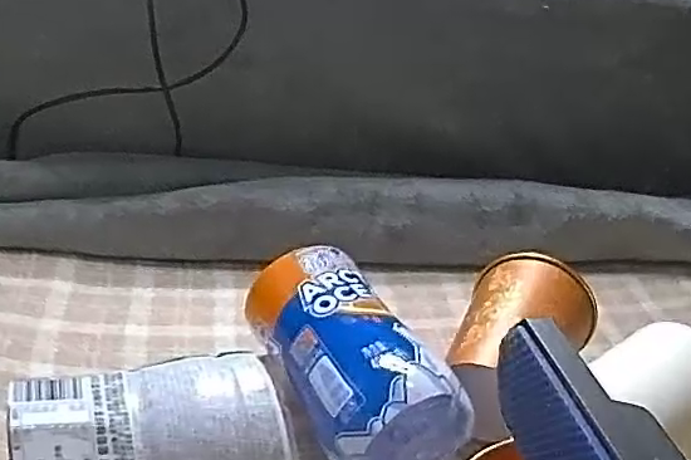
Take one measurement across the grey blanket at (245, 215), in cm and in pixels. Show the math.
Actual span ≈ 6.3 cm
Edge pixels: (244, 260), (247, 164)
Span in pixels = sqrt((247 - 244)^2 + (260 - 164)^2) = 96 px
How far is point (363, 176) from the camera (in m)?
0.506
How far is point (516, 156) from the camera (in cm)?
52.8
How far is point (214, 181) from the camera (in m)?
0.495
